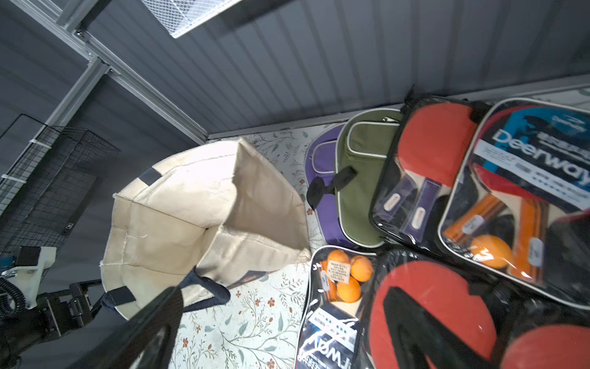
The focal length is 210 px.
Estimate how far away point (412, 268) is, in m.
0.310
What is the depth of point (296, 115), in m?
0.638
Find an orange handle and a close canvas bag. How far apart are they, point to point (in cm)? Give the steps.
Orange handle: pixel (490, 205), depth ≈ 30.2 cm
Close canvas bag: pixel (212, 212), depth ≈ 54.4 cm
Difference in the image plane ≈ 49.6 cm
Depth difference = 54.4 - 30.2 = 24.2 cm
Straight-line distance = sqrt(difference in the image plane^2 + depth difference^2) = sqrt(49.6^2 + 24.2^2) = 55.2 cm
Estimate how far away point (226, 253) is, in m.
0.284
